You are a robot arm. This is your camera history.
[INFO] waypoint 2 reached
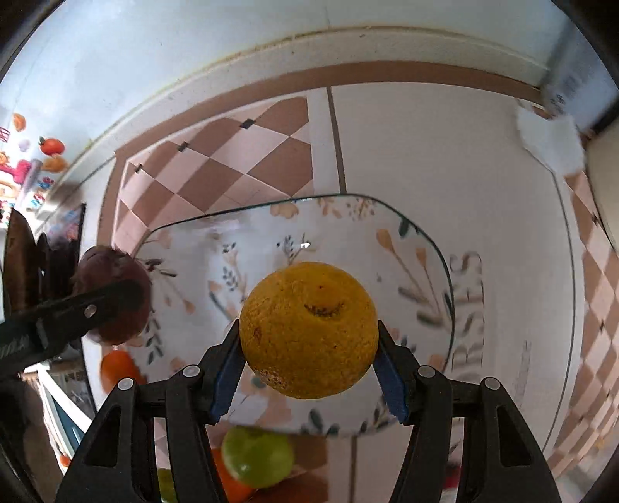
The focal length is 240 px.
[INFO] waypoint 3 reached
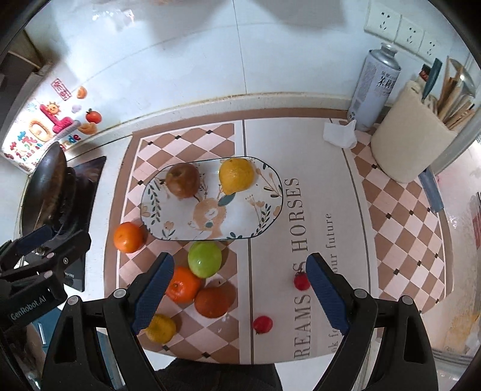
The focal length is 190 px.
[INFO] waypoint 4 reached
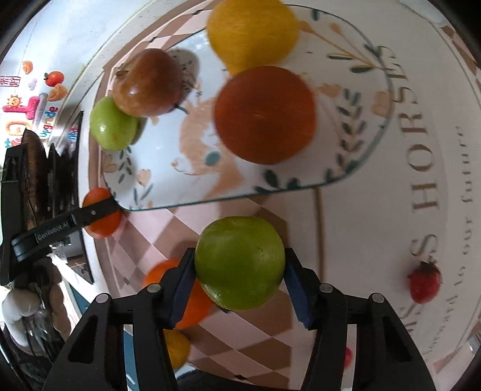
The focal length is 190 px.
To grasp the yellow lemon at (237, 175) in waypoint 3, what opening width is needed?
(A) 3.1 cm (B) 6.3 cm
B

